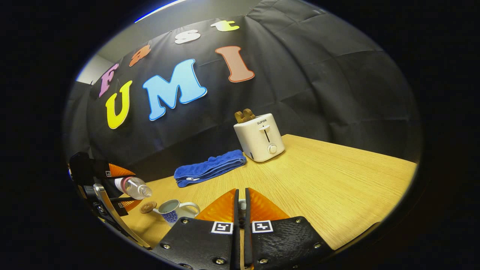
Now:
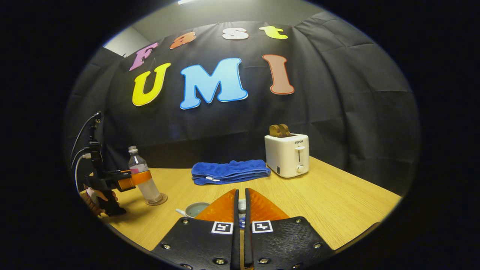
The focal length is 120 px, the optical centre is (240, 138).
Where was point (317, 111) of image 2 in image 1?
[283, 89]
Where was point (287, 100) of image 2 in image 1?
[249, 86]
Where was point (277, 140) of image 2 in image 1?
[241, 126]
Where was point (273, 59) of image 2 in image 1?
[227, 50]
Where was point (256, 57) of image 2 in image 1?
[210, 53]
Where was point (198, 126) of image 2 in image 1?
[170, 133]
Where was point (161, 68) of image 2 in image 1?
[124, 87]
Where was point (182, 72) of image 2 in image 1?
[144, 86]
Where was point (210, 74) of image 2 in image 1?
[168, 81]
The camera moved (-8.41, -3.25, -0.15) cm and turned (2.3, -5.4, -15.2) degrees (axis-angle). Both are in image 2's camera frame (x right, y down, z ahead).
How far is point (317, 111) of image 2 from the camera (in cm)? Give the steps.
Match in image 1: (283, 89)
Lens distortion: too large to triangulate
Estimated depth ≈ 59.2 cm
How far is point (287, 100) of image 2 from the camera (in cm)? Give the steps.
Match in image 1: (249, 86)
Lens distortion: too large to triangulate
Estimated depth ≈ 62.9 cm
